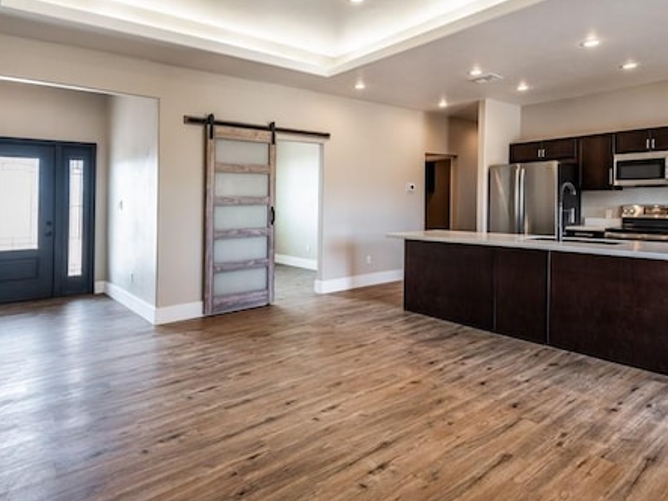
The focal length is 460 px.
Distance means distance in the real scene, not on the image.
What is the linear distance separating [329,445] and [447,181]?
310 inches

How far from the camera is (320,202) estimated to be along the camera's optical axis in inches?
254

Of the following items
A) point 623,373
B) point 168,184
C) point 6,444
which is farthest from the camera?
point 168,184

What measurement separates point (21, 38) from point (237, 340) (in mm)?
3338

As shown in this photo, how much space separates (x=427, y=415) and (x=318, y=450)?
0.77m

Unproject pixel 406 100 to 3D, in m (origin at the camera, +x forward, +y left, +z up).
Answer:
(6.69, -1.06, 2.21)

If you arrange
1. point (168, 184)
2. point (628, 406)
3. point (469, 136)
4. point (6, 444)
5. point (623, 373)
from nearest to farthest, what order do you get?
point (6, 444) < point (628, 406) < point (623, 373) < point (168, 184) < point (469, 136)

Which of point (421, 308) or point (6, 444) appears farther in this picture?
point (421, 308)

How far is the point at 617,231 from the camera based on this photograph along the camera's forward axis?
5.99 metres

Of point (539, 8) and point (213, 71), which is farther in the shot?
point (213, 71)

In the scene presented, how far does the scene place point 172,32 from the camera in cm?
416

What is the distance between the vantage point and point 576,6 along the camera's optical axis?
3462 mm

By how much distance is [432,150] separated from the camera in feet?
25.6

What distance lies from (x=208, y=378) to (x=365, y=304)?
280cm

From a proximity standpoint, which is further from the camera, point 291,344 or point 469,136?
point 469,136

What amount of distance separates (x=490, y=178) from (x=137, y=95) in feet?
15.7

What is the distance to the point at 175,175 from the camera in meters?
4.94

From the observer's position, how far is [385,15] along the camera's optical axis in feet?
14.3

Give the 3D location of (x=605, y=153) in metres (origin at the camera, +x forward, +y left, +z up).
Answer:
(6.08, -3.55, 1.28)

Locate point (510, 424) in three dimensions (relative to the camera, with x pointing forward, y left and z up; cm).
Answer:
(279, -103, -101)

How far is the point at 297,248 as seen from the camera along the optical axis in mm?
9212

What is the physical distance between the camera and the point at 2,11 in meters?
3.38

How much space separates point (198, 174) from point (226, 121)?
71 centimetres
